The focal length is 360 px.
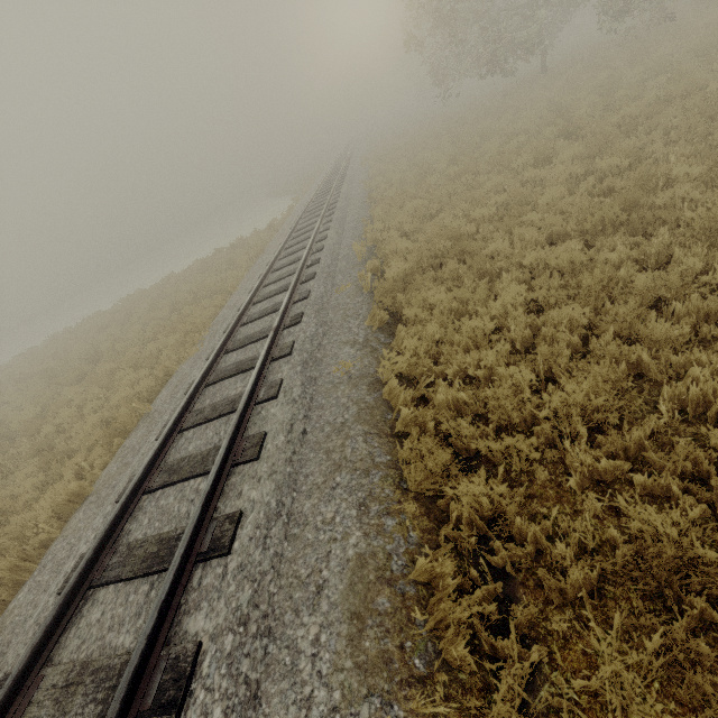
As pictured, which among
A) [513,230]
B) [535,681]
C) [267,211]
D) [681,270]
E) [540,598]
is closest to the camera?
[535,681]

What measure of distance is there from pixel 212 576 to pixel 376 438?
2.25m

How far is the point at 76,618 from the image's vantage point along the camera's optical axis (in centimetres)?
394

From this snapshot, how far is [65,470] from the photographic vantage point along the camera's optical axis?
7.60 m

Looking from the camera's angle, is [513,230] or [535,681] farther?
[513,230]

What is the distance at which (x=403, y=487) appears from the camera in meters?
3.92

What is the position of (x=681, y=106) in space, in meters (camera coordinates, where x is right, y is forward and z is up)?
(8.19, 9.12, 6.42)

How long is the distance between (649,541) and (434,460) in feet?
5.65

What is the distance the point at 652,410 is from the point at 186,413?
6.77 metres

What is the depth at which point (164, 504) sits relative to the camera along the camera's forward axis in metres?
4.85

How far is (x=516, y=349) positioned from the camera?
5.27 m

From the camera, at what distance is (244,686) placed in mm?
2791

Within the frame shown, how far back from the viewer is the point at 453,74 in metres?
23.6

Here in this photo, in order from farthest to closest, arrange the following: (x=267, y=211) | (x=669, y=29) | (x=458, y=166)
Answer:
(x=267, y=211), (x=669, y=29), (x=458, y=166)

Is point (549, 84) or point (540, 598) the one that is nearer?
point (540, 598)

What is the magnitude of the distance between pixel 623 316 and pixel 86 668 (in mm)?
6939

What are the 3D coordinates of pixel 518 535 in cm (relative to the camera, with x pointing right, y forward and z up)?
(144, 323, -159)

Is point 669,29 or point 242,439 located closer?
point 242,439

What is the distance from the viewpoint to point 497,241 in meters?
7.05

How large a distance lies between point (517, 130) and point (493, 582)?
57.4ft

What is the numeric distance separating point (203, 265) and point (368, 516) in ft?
72.8

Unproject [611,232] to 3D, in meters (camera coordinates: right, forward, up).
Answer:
(4.32, 6.13, 2.15)

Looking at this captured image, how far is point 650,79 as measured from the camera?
12617 mm
